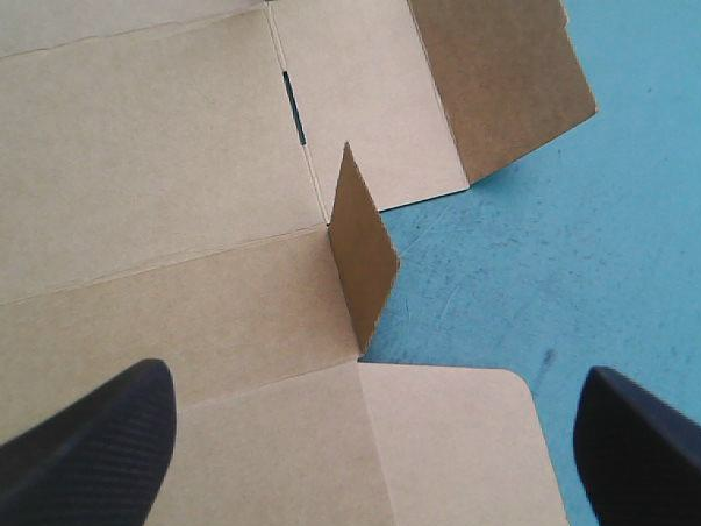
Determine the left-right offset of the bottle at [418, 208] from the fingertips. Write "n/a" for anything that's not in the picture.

n/a

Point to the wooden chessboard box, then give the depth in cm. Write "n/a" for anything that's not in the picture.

n/a

